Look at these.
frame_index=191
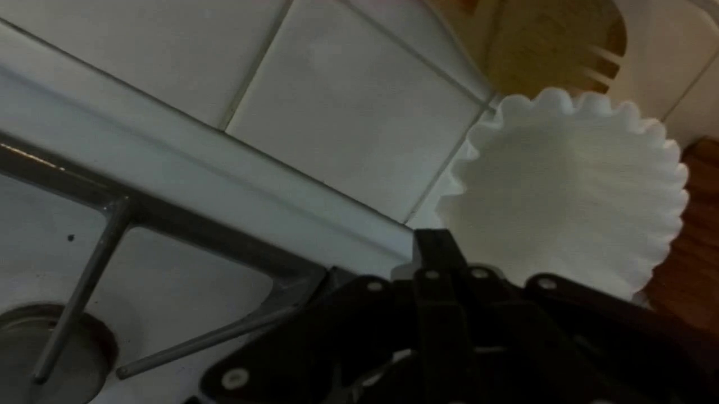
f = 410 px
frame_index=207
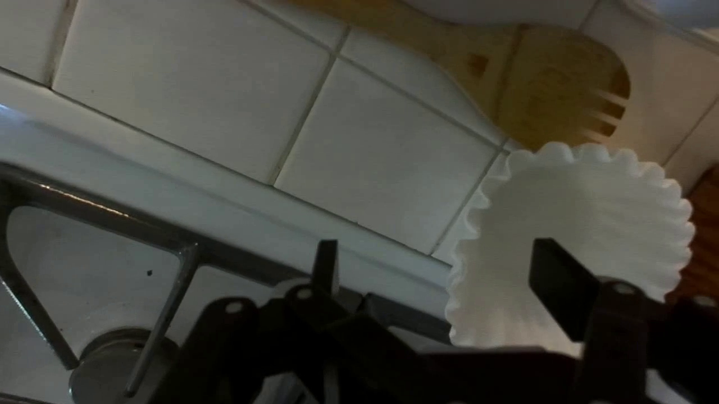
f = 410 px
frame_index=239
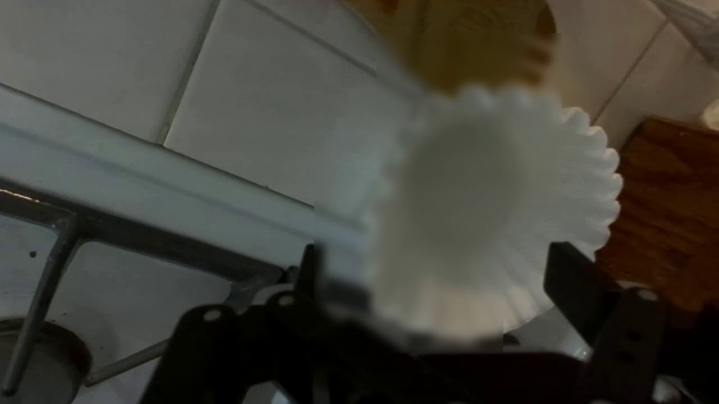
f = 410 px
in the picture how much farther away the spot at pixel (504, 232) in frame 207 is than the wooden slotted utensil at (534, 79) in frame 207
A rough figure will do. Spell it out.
two inches
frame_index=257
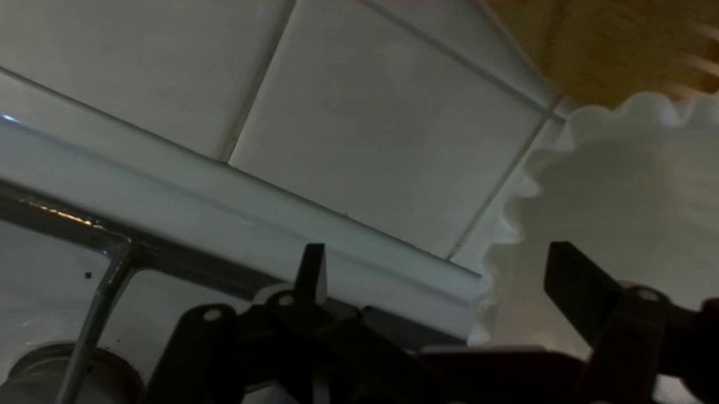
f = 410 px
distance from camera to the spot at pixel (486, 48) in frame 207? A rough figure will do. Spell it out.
nine inches
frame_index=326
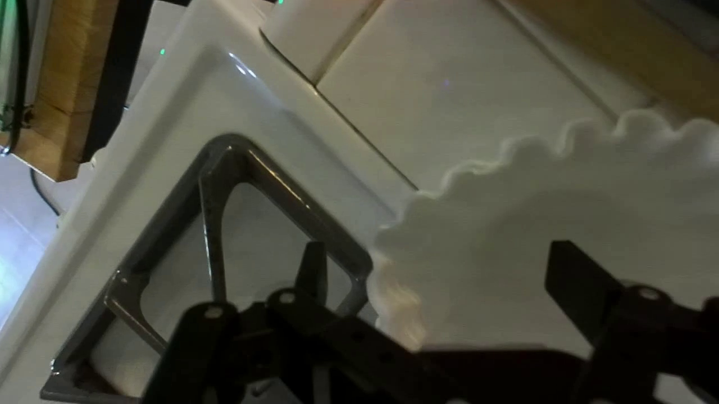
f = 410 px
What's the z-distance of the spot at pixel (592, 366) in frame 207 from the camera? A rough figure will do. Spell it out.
three inches
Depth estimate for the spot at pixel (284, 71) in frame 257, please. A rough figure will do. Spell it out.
six inches
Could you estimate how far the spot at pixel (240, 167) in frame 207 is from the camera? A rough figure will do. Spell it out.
nine inches
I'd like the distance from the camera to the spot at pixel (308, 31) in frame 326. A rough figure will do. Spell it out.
eight inches
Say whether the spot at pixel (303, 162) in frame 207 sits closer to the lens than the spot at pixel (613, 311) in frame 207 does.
no
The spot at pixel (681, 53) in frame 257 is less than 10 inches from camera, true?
yes
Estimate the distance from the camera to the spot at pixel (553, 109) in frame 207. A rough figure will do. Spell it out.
ten inches
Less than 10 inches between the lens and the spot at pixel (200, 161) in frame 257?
yes
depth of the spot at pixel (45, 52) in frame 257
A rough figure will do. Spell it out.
six inches
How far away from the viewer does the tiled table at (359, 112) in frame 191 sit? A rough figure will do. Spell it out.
eight inches
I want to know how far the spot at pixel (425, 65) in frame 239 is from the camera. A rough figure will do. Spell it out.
nine inches
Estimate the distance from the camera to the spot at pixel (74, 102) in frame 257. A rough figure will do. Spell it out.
six inches
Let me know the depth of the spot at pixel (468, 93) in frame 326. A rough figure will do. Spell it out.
seven inches
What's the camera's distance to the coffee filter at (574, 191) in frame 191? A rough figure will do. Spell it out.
nine inches
